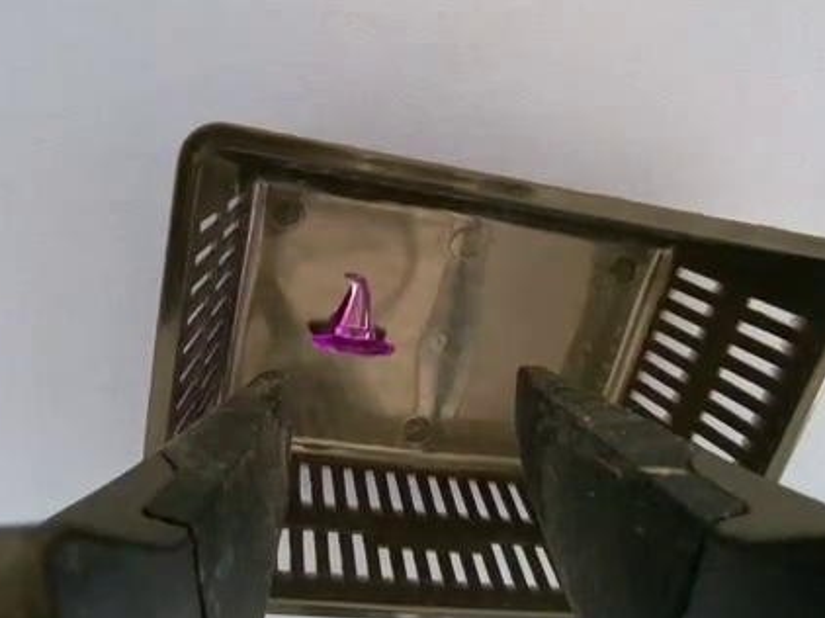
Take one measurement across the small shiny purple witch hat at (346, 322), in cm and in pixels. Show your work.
True size: about 1.8 cm
Edges: (311, 338), (370, 313)
Apparent size = sqrt((370 - 311)^2 + (338 - 313)^2) = 64 px
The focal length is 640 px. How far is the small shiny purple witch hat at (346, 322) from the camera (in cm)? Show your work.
Depth = focal length * true size / apparent size = 640 * 1.8 / 64 = 18.0 cm
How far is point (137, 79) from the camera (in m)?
0.160
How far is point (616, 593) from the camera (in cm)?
7.5
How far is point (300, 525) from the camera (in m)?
0.172
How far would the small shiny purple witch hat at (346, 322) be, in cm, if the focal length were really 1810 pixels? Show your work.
Depth = focal length * true size / apparent size = 1810 * 1.8 / 64 = 50.9 cm
